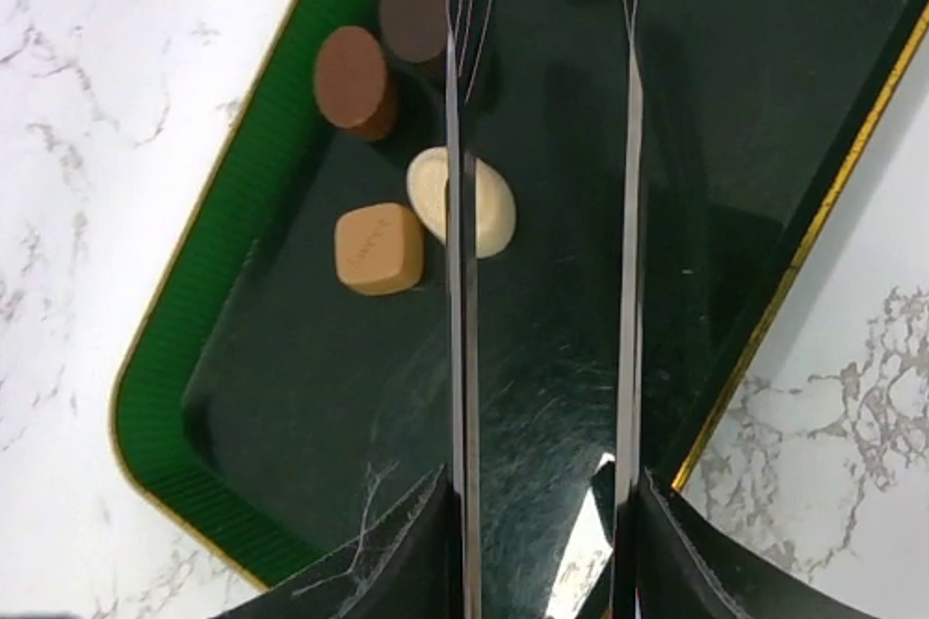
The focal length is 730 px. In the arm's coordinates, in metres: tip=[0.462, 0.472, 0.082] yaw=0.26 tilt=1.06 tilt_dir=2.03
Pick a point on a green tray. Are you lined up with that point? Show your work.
Green tray: at (751, 162)
Spot straight below the gripper: (614, 493)
Error right in the picture: about 0.041 m
Error up in the picture: about 0.089 m
Picture right, in the arm's axes = (cos(yaw), sin(yaw)) = (cos(0.26), sin(0.26)) = (0.966, 0.257)
Picture up, in the arm's axes = (-sin(yaw), cos(yaw)) = (-0.257, 0.966)
Move = error right * picture right + error up * picture up = 0.041 * (0.966, 0.257) + 0.089 * (-0.257, 0.966) = (0.017, 0.097) m
Goal = tip + move = (0.462, 0.472) + (0.017, 0.097) = (0.479, 0.569) m
Distance to move = sqrt(0.017^2 + 0.097^2) = 0.098 m
Lined up (within 0.02 m)? 0.098 >= 0.02, so no
